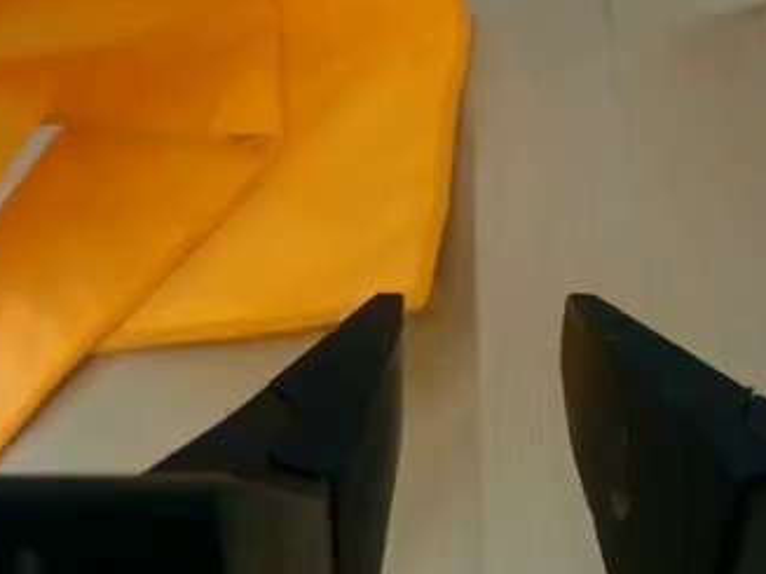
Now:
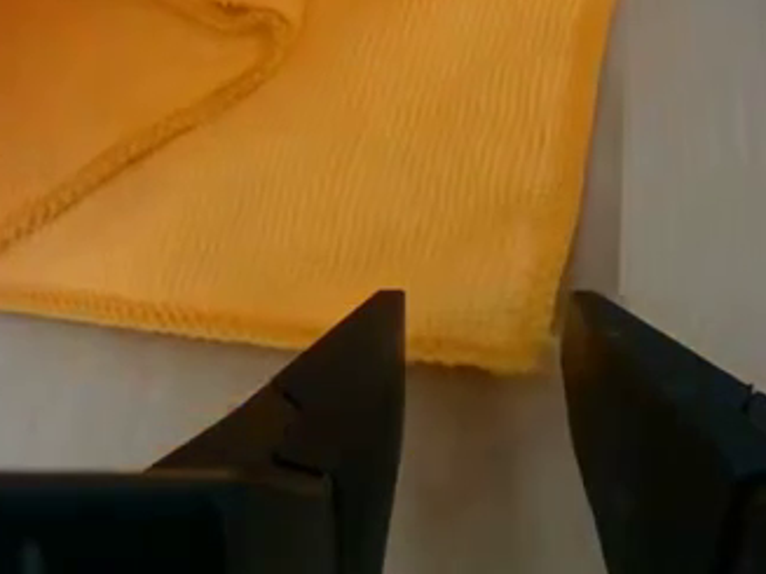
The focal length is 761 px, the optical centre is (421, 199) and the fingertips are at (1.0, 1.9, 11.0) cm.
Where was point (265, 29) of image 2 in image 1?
[261, 147]
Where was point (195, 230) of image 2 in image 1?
[241, 280]
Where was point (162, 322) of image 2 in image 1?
[232, 337]
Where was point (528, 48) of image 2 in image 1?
[411, 129]
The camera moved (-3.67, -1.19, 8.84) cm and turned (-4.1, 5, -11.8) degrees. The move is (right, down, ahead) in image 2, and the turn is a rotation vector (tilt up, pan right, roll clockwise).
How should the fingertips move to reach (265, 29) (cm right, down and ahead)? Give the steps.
Same point in image 1: (261, 147)
Lens distortion: small
Corrected for the turn = (261, 147) rotated by (4.1, -5, 11.8) degrees = (209, 51)
Shift in x = 209 - 265 = -56 px
Pixels from centre = 209 - 421 = -212 px
Depth = (focal length · move right - pixels from centre · move ahead) / shift = (761 · (-3.67) - (-212) · 8.84) / (-56) = (-2792.87 - (-1874.08)) / (-56) = -918.79 / (-56) = 16.4 cm
Right of the camera = (x - centre x) · depth / focal length = (265 - 421) · 16.4 / 761 = -3.4 cm
Down from the camera = (y - centre y) · depth / focal length = (29 - 199) · 16.4 / 761 = -3.7 cm
From the fingertips = (right, down, depth) - fingertips = (-3.4, -3.7, 16.4) - (1.0, 1.9, 11.0) = (-4.4, -5.6, 5.4) cm
If I closed now, would that point be between the fingertips? no
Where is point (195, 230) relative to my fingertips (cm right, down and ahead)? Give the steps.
Same point in image 1: (241, 280)
Lens distortion: small
Corrected for the turn = (241, 280) rotated by (4.1, -5, 11.8) degrees = (163, 181)
Shift in y = 181 - 230 = -49 px
Pixels from centre = 181 - 199 = -18 px
Depth = (focal length · move down - pixels from centre · move ahead) / shift = (761 · (-1.19) - (-18) · 8.84) / (-49) = (-905.59 - (-159.12)) / (-49) = -746.47 / (-49) = 15.2 cm
Right of the camera = (x - centre x) · depth / focal length = (195 - 421) · 15.2 / 761 = -4.5 cm
Down from the camera = (y - centre y) · depth / focal length = (230 - 199) · 15.2 / 761 = 0.6 cm
From the fingertips = (right, down, depth) - fingertips = (-4.5, 0.6, 15.2) - (1.0, 1.9, 11.0) = (-5.5, -1.3, 4.2) cm
If I closed now, would that point be between the fingertips? no
